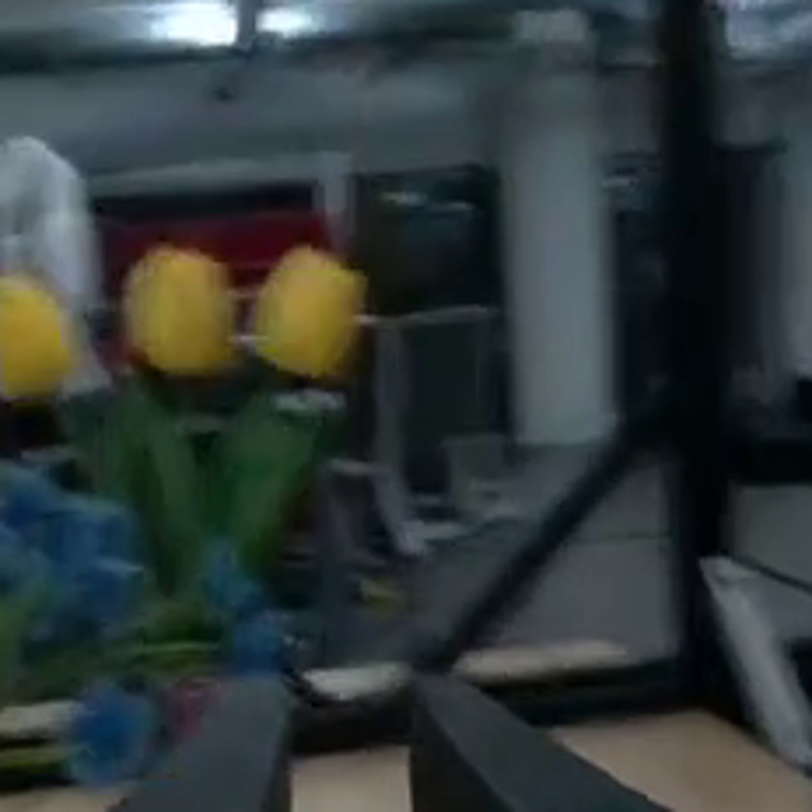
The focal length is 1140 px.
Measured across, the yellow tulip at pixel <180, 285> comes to 4.2 cm.
